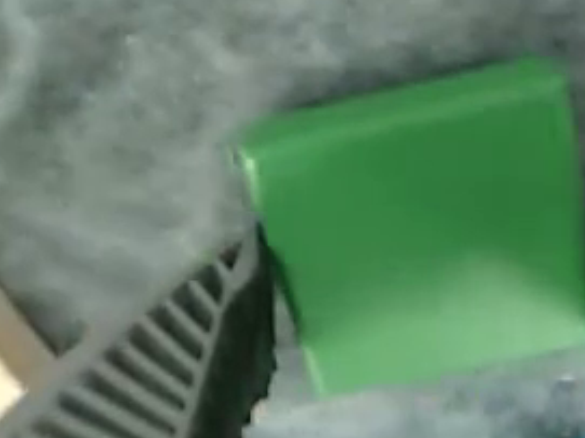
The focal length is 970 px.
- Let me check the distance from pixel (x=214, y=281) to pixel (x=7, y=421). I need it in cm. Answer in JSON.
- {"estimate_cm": 2.8}
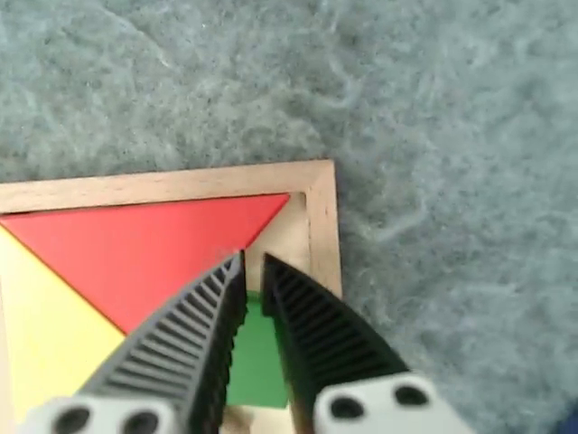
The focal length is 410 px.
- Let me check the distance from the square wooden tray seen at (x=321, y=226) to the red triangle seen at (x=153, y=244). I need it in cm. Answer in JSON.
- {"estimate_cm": 5.5}
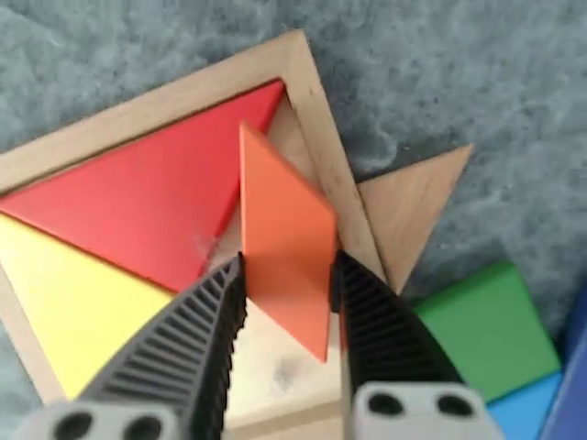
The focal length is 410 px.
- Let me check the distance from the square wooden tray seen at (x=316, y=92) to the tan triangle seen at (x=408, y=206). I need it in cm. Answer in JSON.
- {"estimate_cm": 4.2}
